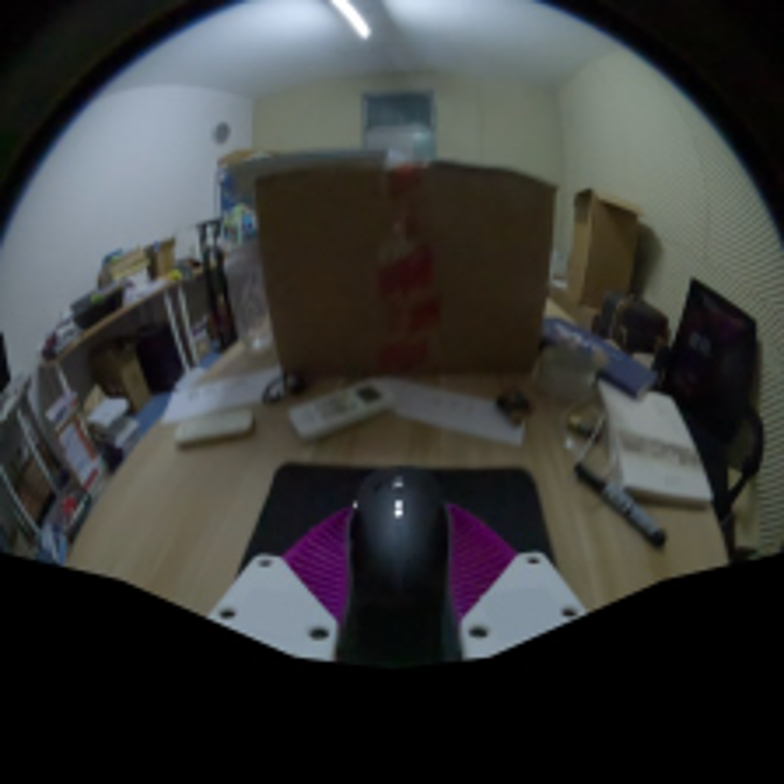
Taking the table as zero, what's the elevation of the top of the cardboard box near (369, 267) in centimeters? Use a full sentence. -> Measured up from the table, the highest point of the cardboard box near (369, 267) is at 29.6 cm.
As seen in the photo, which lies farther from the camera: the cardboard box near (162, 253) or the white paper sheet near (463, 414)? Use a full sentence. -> Of the cardboard box near (162, 253) and the white paper sheet near (463, 414), the one with the larger depth is the cardboard box.
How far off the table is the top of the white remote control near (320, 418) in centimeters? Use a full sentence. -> The top of the white remote control near (320, 418) is 1.8 cm above the table.
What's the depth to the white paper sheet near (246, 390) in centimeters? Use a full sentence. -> From the viewpoint of this photo, the white paper sheet near (246, 390) is 44.2 cm away.
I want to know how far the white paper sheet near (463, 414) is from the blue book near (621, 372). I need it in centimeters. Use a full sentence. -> Measured in 3D, the distance from the white paper sheet near (463, 414) to the blue book near (621, 372) is 30.3 cm.
